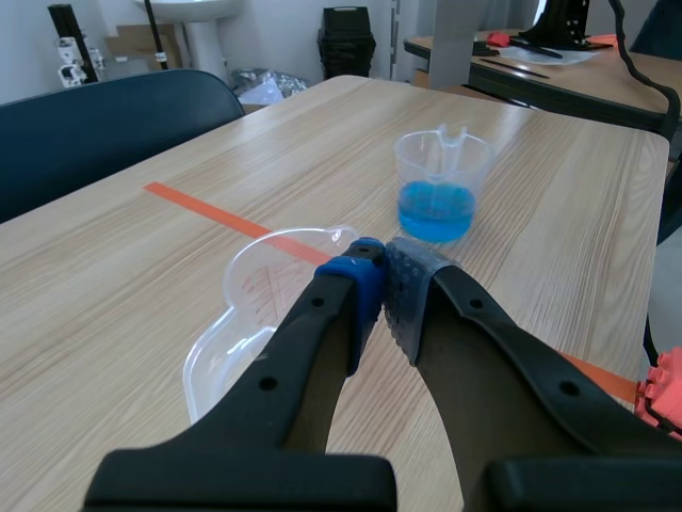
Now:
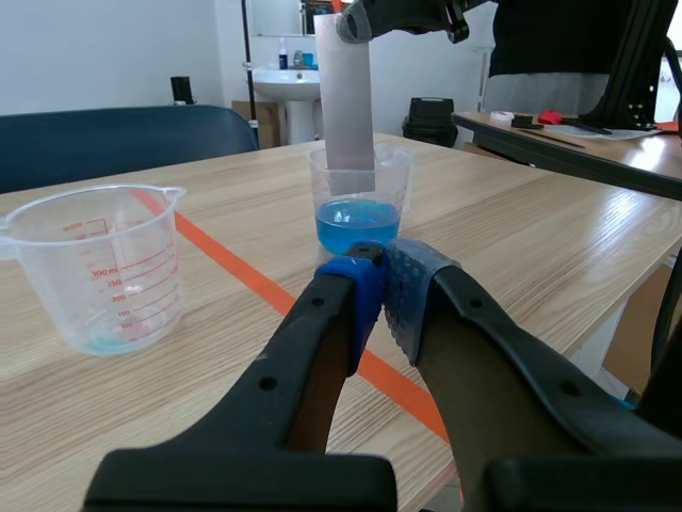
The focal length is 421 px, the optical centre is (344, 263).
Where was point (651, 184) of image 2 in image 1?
[620, 115]
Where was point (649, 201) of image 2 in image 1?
[624, 134]
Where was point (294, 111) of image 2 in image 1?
[198, 34]
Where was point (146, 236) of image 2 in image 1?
hidden
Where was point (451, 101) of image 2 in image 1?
[365, 10]
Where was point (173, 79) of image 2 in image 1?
[51, 9]
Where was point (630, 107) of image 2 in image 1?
[568, 23]
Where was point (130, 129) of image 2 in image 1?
[111, 113]
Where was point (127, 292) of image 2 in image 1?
hidden
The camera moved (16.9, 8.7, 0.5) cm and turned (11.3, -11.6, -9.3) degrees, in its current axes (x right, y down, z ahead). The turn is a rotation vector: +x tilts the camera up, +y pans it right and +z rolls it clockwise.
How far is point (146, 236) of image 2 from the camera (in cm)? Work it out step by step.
Match in image 1: hidden, so can't triangulate
Depth ≈ 23.3 cm
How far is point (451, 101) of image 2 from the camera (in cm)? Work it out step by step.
Match in image 1: (365, 10)
Lens distortion: small
With the camera's turn undone = (365, 10) rotated by (-11.3, 11.6, 9.3) degrees = (479, 118)
Parallax in x = 479 - 451 = 28 px
Pixels from centre = 479 - 344 = 135 px
Depth = (focal length * move right - pixels from centre * move ahead) / parallax = (421 * 16.9 - 135 * 0.5) / 28 = (7114.9 - 67.5) / 28 = 7047.4 / 28 = 251.7 cm
